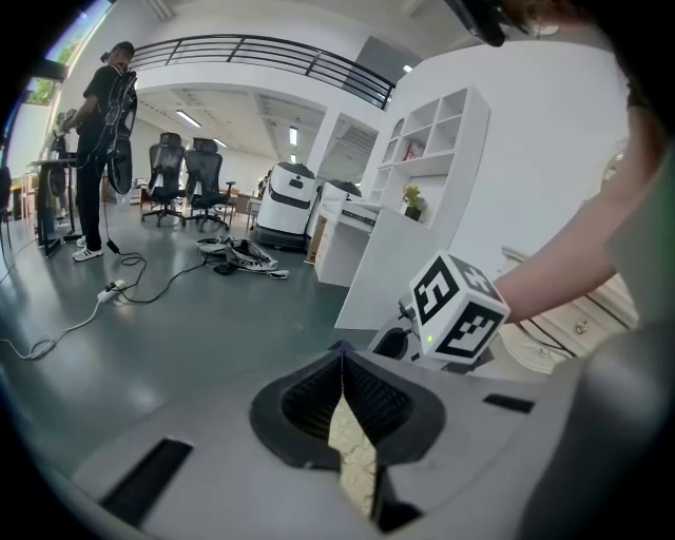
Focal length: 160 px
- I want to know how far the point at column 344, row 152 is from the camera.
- 4.06 m
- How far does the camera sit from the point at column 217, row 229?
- 1.93 m
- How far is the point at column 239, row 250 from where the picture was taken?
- 1.26 m
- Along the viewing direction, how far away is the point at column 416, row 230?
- 0.82 m
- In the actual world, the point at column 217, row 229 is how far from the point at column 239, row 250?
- 1.17 m
